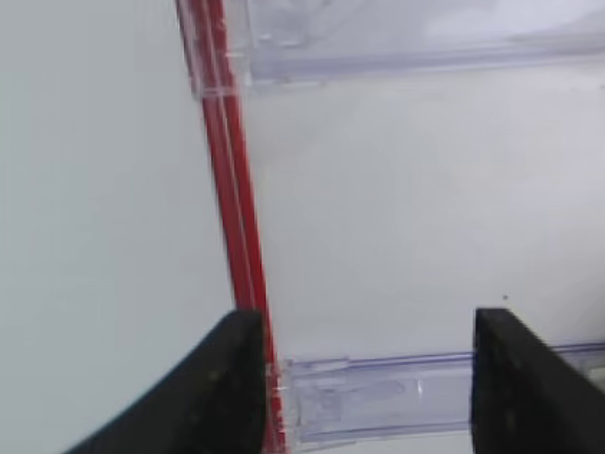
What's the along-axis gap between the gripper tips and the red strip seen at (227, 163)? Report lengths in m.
approx. 0.099 m
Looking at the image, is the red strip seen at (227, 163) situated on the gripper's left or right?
left
